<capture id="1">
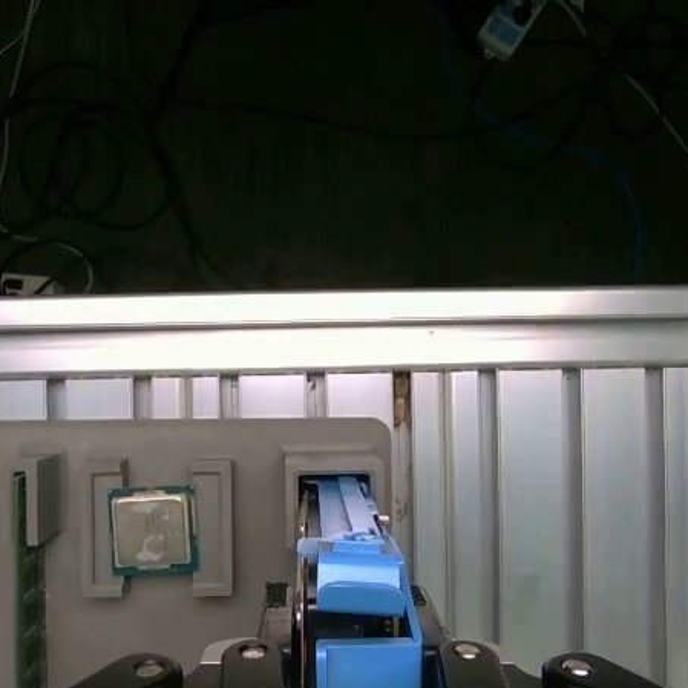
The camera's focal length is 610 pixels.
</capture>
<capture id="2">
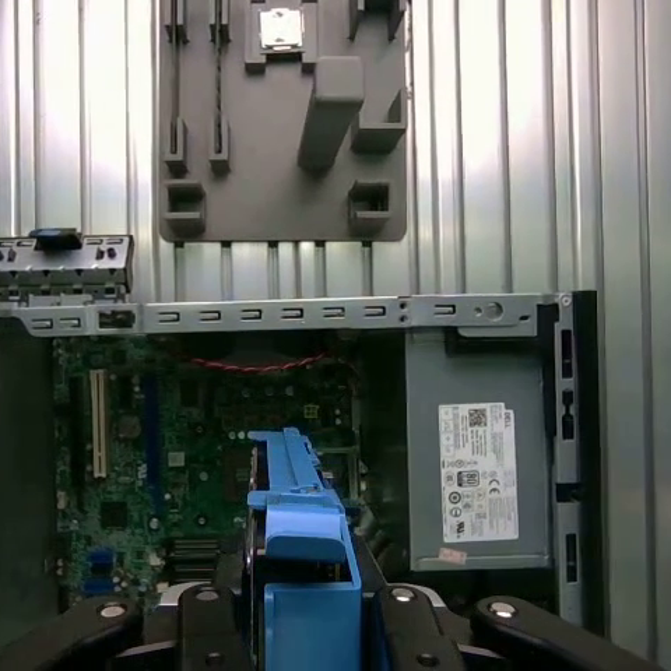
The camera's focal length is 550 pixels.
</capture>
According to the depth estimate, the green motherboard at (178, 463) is eighteen inches from the camera.
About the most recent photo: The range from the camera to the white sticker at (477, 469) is twelve inches.
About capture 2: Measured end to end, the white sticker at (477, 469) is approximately three inches.
